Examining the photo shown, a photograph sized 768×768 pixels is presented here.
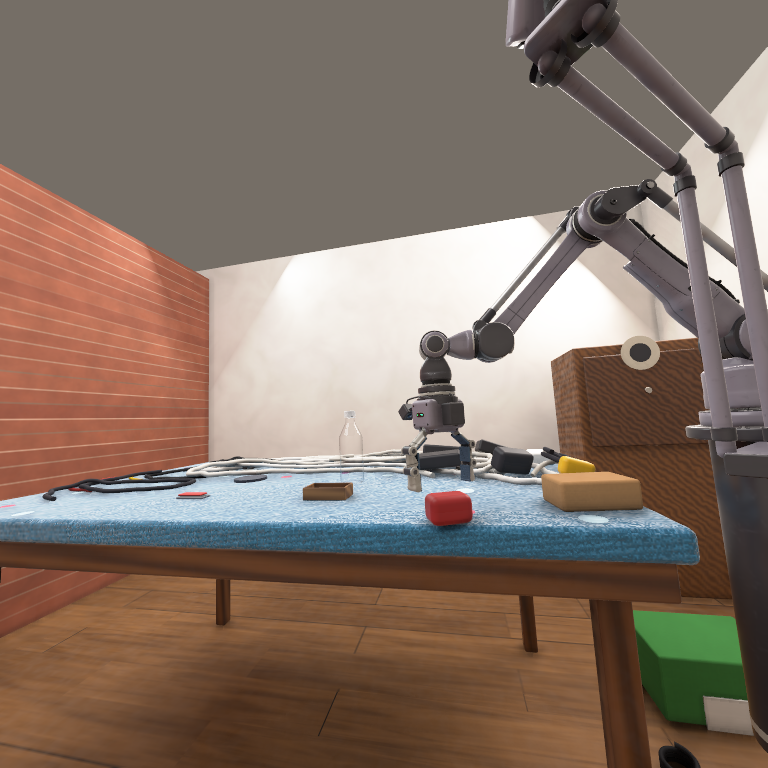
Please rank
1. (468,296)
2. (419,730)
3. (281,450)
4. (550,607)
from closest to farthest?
(419,730) → (550,607) → (468,296) → (281,450)

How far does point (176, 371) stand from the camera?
2.71 meters

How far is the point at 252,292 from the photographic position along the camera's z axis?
10.021 feet

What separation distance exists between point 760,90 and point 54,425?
385.4 centimetres

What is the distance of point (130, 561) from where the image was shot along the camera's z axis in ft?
2.10

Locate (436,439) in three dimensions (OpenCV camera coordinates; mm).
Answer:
(407, 430, 2583)

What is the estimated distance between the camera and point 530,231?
257.9 cm

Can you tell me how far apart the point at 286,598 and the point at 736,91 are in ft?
11.16

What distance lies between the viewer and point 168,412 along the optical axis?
102.76 inches

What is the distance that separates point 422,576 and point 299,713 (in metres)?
1.02

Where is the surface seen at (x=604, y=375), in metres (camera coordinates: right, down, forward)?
(1.173, -0.045, 1.774)

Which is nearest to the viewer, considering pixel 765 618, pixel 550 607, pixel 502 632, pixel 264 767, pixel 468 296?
pixel 765 618

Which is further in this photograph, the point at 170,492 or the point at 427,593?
the point at 427,593

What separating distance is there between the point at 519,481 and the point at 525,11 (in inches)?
30.81

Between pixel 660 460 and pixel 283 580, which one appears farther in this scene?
pixel 660 460

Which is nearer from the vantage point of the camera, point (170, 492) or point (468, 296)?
point (170, 492)

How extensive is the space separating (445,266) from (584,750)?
8.683 feet

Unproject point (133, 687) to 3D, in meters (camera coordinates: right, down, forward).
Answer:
(-0.931, 1.127, 1.239)

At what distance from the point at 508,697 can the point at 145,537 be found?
124.4 cm

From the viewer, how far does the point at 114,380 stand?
7.260ft

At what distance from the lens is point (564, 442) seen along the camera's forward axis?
2.10 meters

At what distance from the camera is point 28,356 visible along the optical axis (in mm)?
1773

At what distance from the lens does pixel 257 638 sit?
58.55 inches
